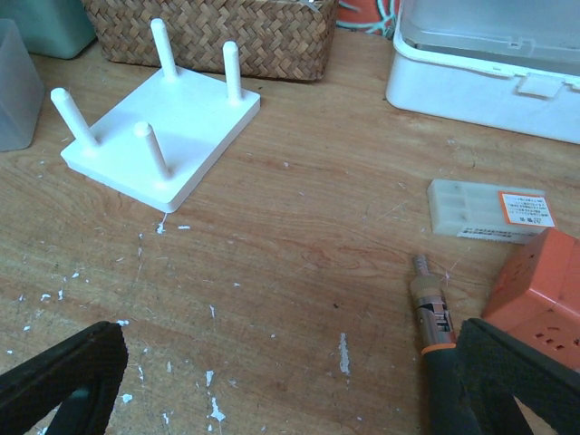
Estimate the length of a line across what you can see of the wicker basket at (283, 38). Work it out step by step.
Physical span ≈ 25.5 cm
Edge pixels: (99, 40), (331, 40)
Span in the image = 331 − 99 = 232 px
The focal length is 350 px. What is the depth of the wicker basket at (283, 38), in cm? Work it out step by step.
Depth = focal length × physical span / span in the image = 350 × 25.5 / 232 = 38.5 cm
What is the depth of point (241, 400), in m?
0.22
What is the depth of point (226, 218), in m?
0.30
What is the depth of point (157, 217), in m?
0.29
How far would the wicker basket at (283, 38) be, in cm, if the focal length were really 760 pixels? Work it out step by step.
Depth = focal length × physical span / span in the image = 760 × 25.5 / 232 = 83.5 cm
